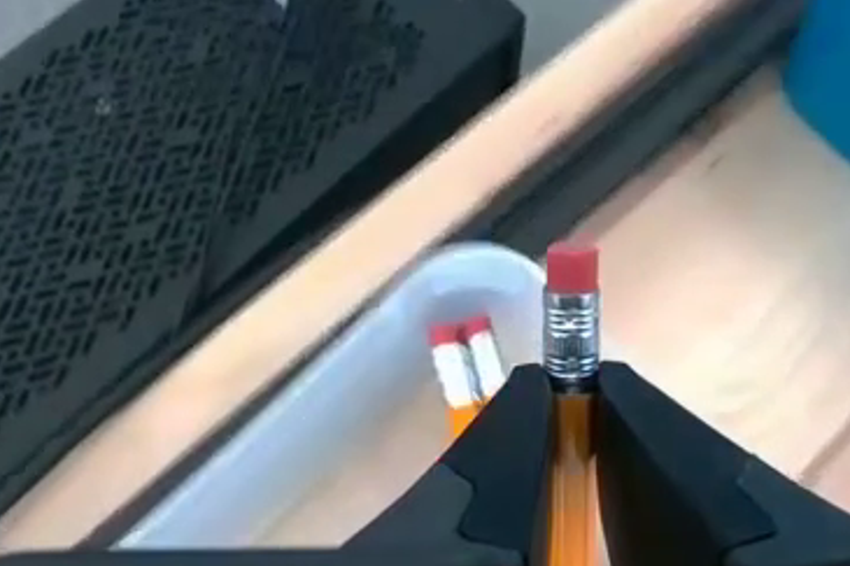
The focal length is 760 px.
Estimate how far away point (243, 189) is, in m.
0.540
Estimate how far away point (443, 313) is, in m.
0.178
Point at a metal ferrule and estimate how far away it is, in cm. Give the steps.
Location: (571, 310)
Edge pixels: (571, 294), (571, 387)
Size in pixels = 387 − 294 = 93 px
Actual size ≈ 1.3 cm
Depth = focal length × actual size / size in pixels = 760 × 1.3 / 93 = 10.6 cm
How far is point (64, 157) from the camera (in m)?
0.545
